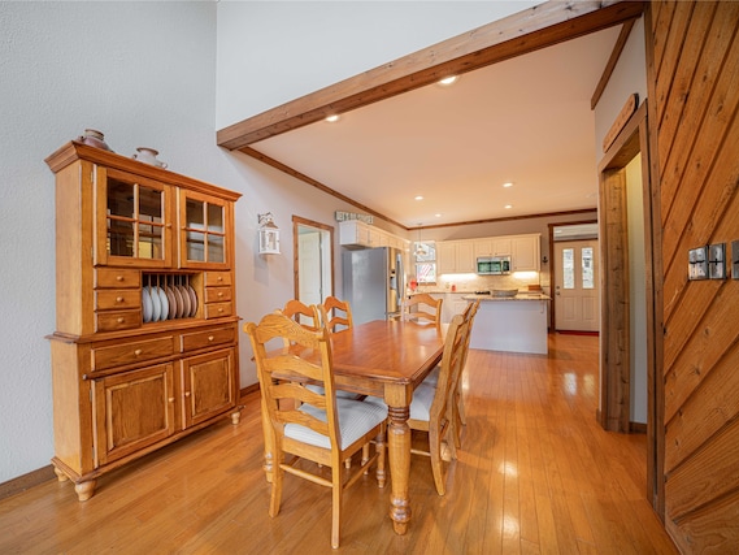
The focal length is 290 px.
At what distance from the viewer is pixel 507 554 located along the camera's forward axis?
1253mm

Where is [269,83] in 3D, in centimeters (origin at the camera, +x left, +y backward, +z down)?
(85, -245, -162)

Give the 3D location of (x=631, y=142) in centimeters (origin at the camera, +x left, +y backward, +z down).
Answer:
(-155, -179, -80)

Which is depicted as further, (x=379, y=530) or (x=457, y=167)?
(x=457, y=167)

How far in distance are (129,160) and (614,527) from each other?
3228 millimetres

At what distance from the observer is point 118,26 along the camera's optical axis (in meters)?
2.10

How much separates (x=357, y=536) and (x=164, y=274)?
2.10 meters

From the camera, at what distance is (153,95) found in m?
2.30

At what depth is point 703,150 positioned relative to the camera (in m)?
1.12

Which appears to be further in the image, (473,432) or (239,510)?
(473,432)

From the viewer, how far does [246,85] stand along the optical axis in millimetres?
2585

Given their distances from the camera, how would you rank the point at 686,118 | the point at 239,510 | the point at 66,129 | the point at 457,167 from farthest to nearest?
the point at 457,167 → the point at 66,129 → the point at 239,510 → the point at 686,118

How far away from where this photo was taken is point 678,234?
1.28m

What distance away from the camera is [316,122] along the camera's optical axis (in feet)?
8.56

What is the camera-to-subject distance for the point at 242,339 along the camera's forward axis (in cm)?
299

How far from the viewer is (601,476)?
5.74ft

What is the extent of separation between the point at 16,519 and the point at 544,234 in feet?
26.1

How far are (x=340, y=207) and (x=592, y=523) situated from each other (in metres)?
4.41

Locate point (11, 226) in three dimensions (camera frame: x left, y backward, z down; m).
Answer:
(2.05, -1.62, -0.29)

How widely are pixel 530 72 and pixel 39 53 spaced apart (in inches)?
124

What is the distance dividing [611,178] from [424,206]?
362 centimetres

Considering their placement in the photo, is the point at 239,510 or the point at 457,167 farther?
the point at 457,167

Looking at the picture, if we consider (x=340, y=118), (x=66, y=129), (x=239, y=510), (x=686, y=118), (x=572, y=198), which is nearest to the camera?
(x=686, y=118)
